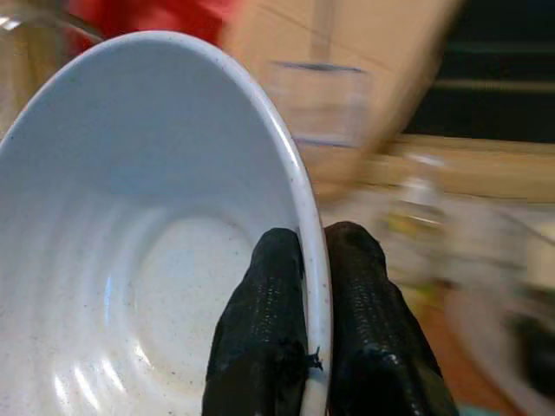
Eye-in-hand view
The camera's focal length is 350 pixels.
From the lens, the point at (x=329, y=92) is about 47.7cm away.
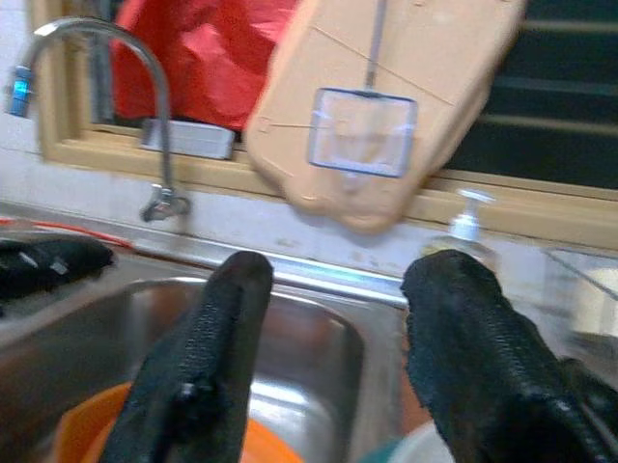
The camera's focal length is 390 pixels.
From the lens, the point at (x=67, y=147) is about 71.5cm away.
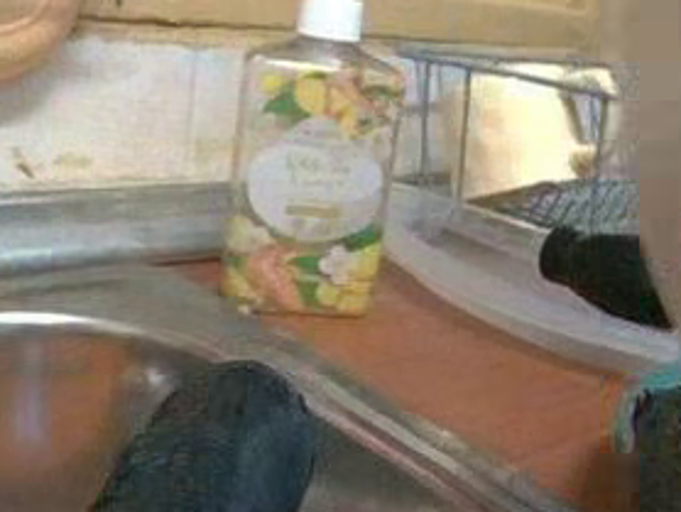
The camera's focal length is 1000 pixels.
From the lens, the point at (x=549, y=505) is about 34.2cm away.
